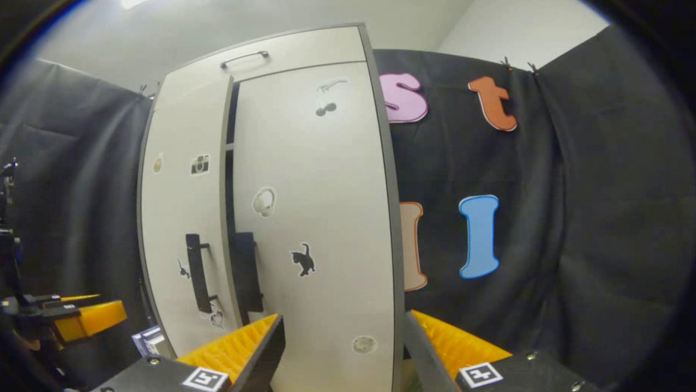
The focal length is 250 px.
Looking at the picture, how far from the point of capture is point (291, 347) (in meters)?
0.350

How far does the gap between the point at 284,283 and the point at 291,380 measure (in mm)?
256

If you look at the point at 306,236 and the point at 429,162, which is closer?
the point at 306,236

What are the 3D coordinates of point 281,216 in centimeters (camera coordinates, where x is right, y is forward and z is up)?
(-10.8, 37.8, -3.7)

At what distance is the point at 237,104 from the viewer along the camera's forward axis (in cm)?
41.6

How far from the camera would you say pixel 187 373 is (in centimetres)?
5.4

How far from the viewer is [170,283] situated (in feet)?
1.111

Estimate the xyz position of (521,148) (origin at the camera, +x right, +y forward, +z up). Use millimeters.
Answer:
(633, 707, 214)

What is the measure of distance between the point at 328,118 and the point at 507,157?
0.671 meters

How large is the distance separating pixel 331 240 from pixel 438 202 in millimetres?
478

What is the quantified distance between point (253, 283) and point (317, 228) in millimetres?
155

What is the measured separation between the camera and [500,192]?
70.4 centimetres

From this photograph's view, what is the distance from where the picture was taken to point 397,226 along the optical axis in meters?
0.360

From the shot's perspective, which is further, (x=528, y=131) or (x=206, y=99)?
(x=528, y=131)

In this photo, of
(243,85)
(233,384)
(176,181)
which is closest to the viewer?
(233,384)

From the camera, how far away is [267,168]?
0.390 m

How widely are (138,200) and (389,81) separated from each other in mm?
851

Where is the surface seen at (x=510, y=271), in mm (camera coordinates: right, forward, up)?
(579, 678, -284)

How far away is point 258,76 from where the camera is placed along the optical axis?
1.397 feet

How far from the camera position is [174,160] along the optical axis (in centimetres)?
35.6

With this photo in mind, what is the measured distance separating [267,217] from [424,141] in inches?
22.74

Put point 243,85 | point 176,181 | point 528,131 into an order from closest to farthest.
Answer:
point 176,181 → point 243,85 → point 528,131

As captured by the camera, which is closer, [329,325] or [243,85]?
[329,325]
